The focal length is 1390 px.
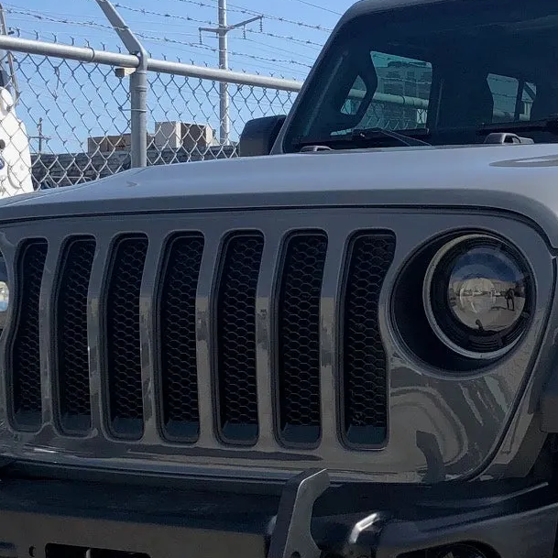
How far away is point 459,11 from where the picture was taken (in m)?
4.01

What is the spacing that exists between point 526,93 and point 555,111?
13 cm

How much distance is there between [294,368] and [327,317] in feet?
0.45

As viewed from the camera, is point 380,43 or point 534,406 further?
point 380,43

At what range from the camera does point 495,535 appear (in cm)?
216

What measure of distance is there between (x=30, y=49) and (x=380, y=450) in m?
3.28

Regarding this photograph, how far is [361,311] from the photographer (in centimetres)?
241

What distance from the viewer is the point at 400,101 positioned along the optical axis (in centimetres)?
392

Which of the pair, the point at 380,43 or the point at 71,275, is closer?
the point at 71,275

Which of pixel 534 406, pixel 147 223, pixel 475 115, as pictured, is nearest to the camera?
pixel 534 406

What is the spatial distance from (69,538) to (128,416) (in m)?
0.30

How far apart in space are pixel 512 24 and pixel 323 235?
1646mm

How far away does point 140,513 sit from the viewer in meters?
2.42

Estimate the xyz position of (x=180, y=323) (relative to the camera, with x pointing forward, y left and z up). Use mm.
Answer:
(2593, 182, -84)

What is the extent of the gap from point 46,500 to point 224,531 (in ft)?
1.44

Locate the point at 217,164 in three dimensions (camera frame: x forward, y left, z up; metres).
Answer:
(3.06, 0.13, 0.25)

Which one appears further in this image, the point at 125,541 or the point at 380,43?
the point at 380,43

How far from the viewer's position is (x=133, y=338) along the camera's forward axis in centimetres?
266

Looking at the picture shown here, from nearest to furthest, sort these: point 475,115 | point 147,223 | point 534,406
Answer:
point 534,406 → point 147,223 → point 475,115

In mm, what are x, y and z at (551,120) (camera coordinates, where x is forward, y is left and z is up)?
(3342, -654, 381)

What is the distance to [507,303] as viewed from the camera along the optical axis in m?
2.31

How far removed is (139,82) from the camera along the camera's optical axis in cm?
576

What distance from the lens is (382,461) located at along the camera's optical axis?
2356 mm
